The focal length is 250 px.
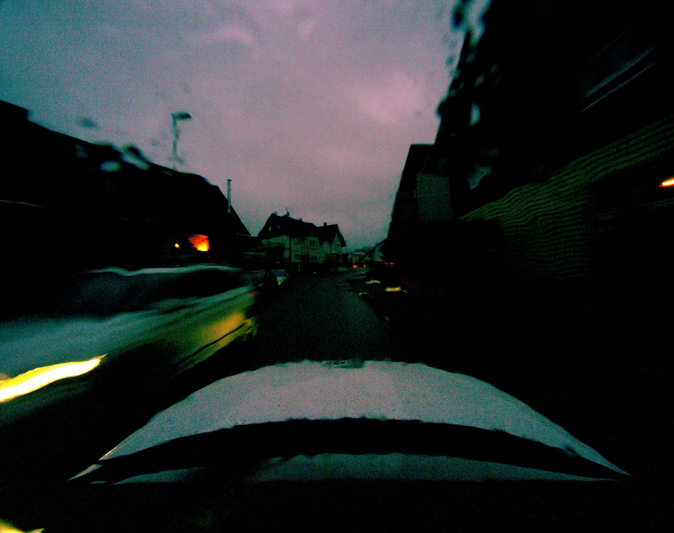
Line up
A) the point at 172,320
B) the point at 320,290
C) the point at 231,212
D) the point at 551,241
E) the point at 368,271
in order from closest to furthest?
1. the point at 172,320
2. the point at 551,241
3. the point at 320,290
4. the point at 231,212
5. the point at 368,271

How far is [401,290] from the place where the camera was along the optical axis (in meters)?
13.4

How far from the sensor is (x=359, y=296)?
42.3 feet

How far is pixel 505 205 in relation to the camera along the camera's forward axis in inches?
325

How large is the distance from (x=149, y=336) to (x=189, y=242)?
66.3ft

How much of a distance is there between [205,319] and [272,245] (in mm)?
45084

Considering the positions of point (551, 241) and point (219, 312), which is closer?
point (219, 312)

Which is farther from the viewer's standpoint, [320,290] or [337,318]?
[320,290]

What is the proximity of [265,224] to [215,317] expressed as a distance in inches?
1904

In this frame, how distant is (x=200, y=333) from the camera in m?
3.36

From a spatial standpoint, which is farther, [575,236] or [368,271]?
[368,271]

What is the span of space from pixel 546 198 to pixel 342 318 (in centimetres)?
640

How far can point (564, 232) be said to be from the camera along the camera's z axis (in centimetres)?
621

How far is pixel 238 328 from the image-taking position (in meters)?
4.34

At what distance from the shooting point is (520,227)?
7662mm

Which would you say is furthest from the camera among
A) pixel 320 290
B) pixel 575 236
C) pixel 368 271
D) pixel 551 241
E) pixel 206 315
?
pixel 368 271

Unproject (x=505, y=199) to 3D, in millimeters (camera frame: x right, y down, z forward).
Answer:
(5343, -2111, 8217)

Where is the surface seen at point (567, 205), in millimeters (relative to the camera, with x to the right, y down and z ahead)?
(5473, -1415, 6116)

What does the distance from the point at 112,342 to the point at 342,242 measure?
72.3 m

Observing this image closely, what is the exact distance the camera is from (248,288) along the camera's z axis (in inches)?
202

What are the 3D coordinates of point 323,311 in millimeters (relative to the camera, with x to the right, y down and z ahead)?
(-654, 1598, 8824)

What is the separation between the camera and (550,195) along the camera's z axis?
21.6 ft

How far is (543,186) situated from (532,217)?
84 cm
